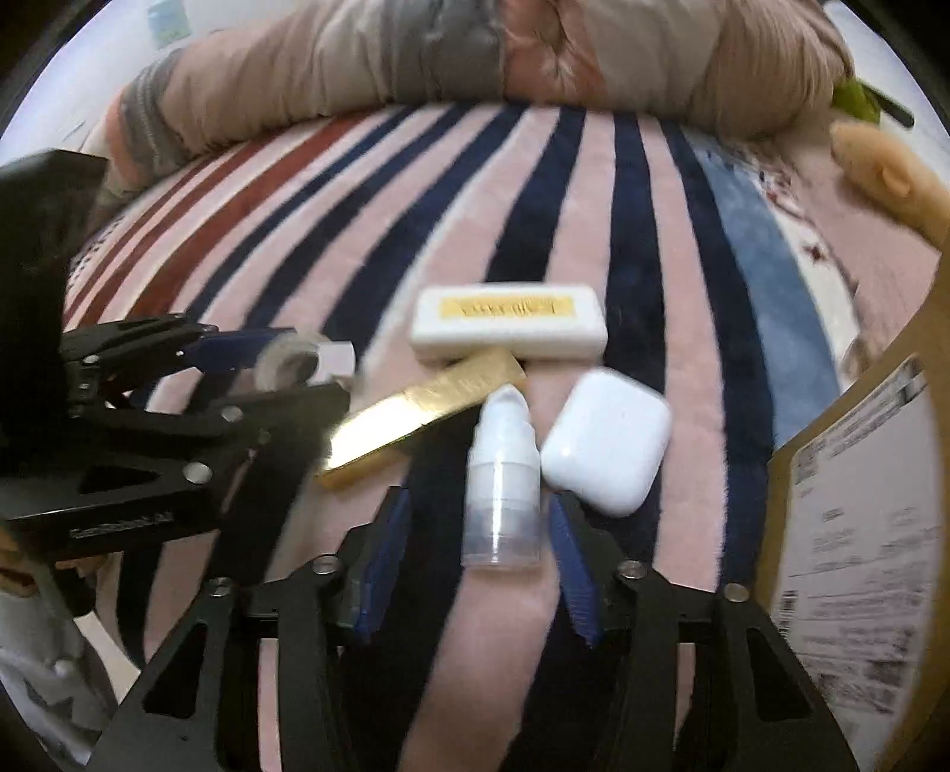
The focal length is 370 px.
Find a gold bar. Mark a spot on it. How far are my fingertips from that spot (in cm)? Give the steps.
Where the fingertips would meet: pixel (477, 506), depth: about 12.9 cm
Gold bar: pixel (361, 443), depth: about 12.8 cm
Forward = object depth - fingertip depth = 12.8 - 12.9 = -0.1 cm
Right of the fingertips: about -4.2 cm
Down from the fingertips: about -2.3 cm
Distance = sqrt(forward^2 + right^2 + down^2) = sqrt((-0.1)^2 + (-4.2)^2 + (-2.3)^2) = 4.8 cm
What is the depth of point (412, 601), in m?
0.112
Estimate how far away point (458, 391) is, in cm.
13.6
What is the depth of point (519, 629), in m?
0.105
